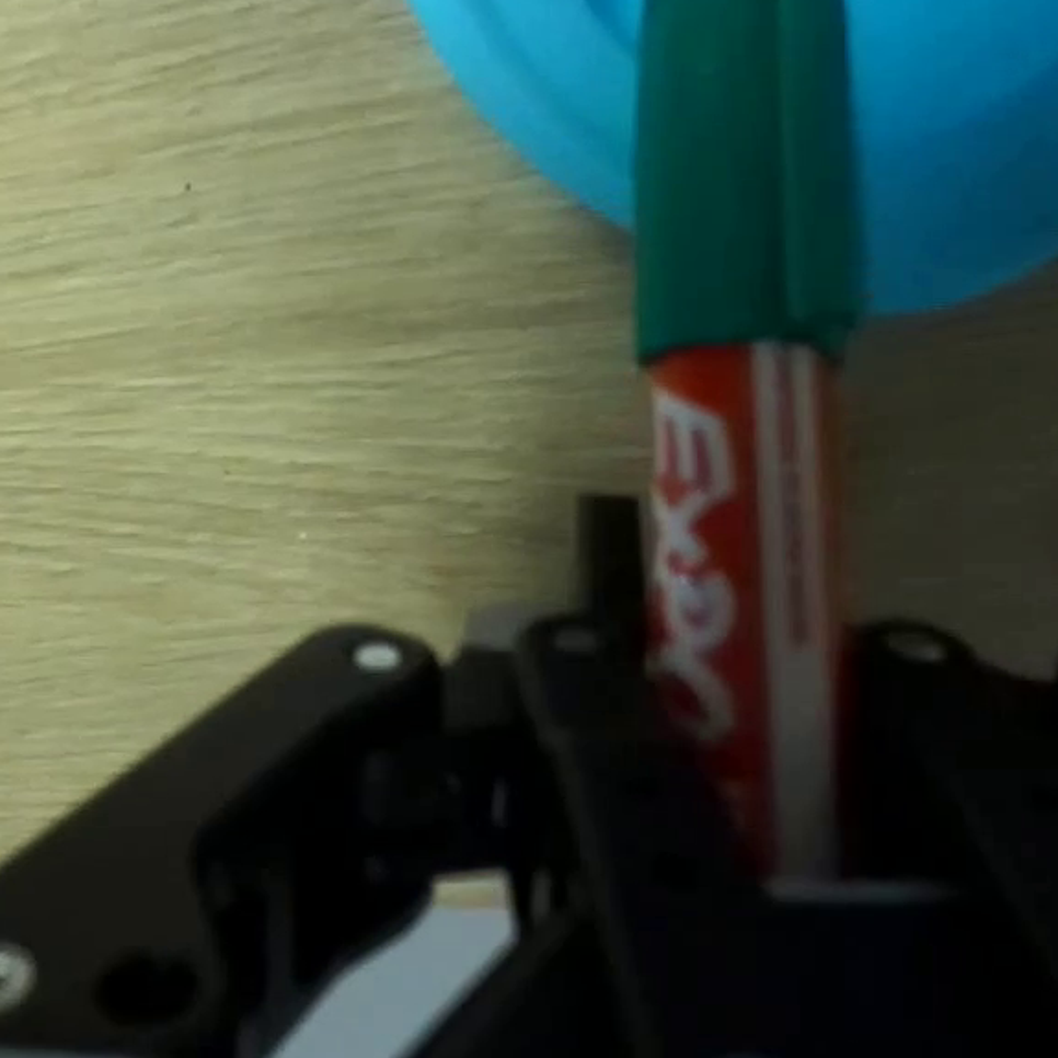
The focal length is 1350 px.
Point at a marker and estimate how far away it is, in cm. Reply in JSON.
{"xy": [746, 126], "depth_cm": 12.9}
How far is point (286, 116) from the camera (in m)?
0.227
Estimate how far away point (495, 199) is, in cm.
22.9
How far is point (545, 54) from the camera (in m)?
0.143
